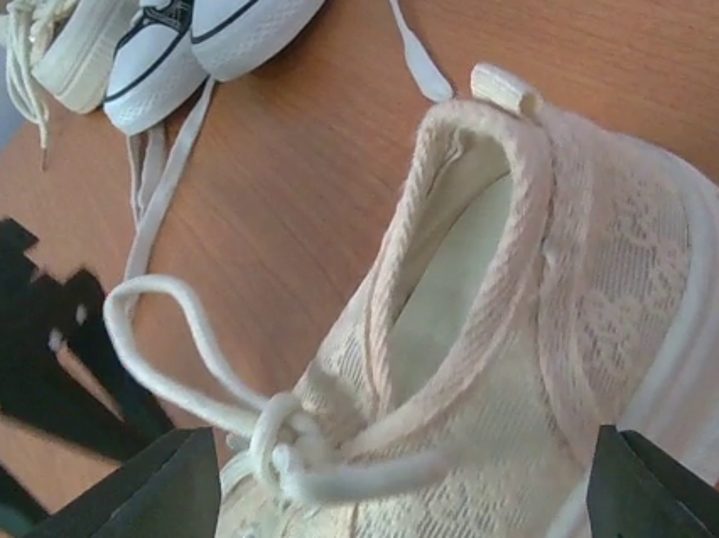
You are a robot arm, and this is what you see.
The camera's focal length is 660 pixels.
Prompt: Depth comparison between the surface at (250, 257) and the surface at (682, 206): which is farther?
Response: surface at (250, 257)

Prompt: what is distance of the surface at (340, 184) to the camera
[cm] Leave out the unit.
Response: 28.2

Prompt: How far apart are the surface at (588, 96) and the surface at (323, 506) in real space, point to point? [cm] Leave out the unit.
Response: 15.4

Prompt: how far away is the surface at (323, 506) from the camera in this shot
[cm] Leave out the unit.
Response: 13.4

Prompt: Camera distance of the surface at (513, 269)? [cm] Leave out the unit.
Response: 11.6

